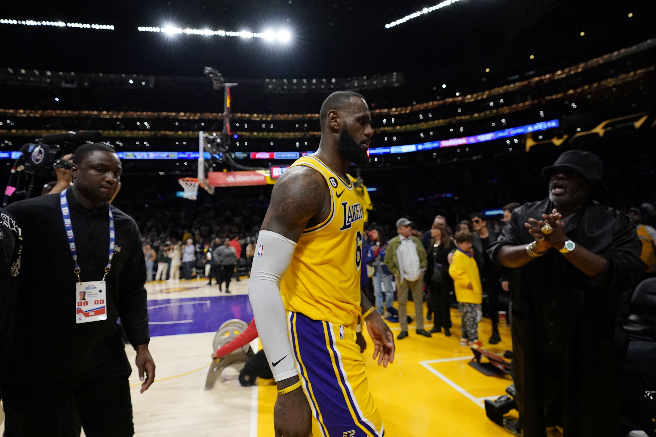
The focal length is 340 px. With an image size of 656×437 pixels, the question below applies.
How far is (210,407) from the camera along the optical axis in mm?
3812

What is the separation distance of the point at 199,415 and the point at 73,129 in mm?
31111

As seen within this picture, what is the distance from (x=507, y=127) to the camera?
2626 centimetres

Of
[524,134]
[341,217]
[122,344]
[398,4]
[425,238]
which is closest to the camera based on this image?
[341,217]

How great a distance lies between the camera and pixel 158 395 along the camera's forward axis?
4161 mm

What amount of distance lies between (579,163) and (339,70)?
89.9 ft

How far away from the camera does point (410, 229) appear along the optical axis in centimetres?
634

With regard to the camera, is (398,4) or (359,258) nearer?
(359,258)

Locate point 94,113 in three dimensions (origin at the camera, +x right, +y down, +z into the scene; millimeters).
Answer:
(-18407, -8313, 26565)

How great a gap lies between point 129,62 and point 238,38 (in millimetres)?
10019

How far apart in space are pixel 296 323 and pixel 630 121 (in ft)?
86.0

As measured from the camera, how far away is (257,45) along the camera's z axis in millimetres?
23017

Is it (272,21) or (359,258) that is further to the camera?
(272,21)

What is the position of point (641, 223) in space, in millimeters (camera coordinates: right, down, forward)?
(6349, 95, 6810)

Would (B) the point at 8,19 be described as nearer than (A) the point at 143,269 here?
No

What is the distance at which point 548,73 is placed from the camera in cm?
2364

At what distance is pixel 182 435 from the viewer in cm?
325

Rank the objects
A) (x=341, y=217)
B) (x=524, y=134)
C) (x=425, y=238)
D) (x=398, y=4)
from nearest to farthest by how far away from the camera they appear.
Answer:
(x=341, y=217)
(x=425, y=238)
(x=398, y=4)
(x=524, y=134)

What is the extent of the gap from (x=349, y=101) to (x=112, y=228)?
162 cm

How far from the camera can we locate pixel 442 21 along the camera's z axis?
19394 millimetres

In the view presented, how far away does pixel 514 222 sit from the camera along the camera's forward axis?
2569 mm

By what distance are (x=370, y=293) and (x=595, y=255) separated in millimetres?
6629

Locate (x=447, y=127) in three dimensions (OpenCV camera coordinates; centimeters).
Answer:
(1035, -790, 2921)
